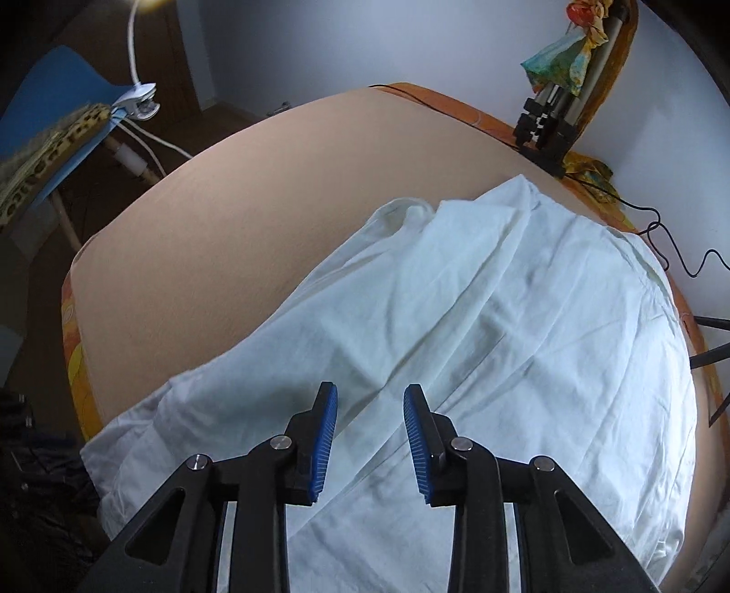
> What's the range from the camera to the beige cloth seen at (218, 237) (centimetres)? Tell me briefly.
In camera coordinates, the beige cloth seen at (218, 237) has a depth of 20.4 centimetres.
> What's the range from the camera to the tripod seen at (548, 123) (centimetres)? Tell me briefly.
In camera coordinates, the tripod seen at (548, 123) has a depth of 26.1 centimetres.
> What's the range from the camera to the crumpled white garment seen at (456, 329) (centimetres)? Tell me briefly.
In camera coordinates, the crumpled white garment seen at (456, 329) has a depth of 16.6 centimetres.
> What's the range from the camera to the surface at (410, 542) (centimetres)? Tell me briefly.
In camera coordinates, the surface at (410, 542) has a depth of 11.4 centimetres.
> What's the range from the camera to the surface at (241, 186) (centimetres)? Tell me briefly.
In camera coordinates, the surface at (241, 186) has a depth of 23.2 centimetres.
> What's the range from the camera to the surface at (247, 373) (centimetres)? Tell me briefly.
In camera coordinates, the surface at (247, 373) has a depth of 13.5 centimetres.
